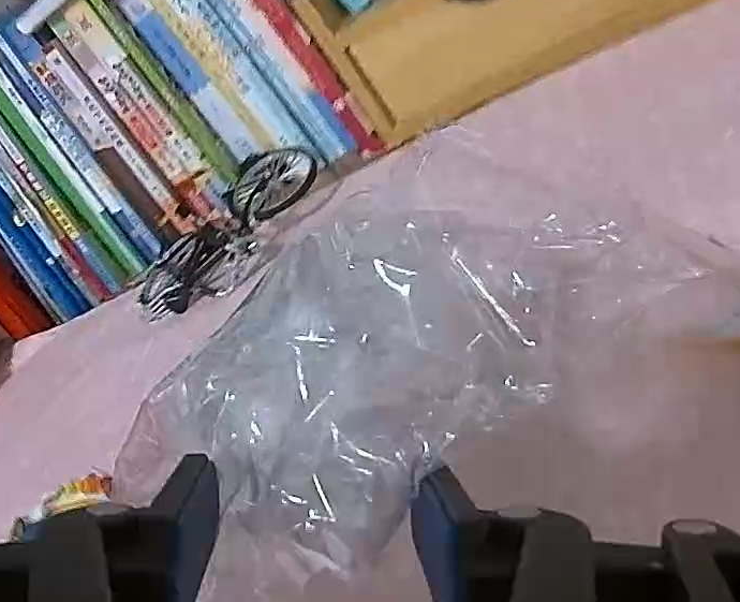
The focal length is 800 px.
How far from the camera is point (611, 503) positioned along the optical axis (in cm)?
21.9

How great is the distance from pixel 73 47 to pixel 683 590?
2.070 ft

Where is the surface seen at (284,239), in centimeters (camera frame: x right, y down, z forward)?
(-5.7, -4.1, 53.1)

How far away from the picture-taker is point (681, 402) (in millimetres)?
232

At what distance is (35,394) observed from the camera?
0.57m

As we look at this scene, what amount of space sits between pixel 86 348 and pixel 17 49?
25.4 centimetres

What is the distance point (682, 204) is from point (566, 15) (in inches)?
9.59

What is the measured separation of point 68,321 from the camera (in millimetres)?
699

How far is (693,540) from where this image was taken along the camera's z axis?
8.6cm

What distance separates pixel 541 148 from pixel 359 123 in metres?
0.19

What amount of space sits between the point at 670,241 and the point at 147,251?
50.3 centimetres

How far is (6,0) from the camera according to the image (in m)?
0.62

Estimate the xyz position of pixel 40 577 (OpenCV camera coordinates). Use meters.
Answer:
(-0.034, 0.029, 0.075)

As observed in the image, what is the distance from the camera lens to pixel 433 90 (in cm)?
54.6

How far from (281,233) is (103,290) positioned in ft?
0.79

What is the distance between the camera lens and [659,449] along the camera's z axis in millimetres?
224

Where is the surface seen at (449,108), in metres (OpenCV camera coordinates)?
(0.057, -0.134, 0.549)

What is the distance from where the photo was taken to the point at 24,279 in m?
0.69
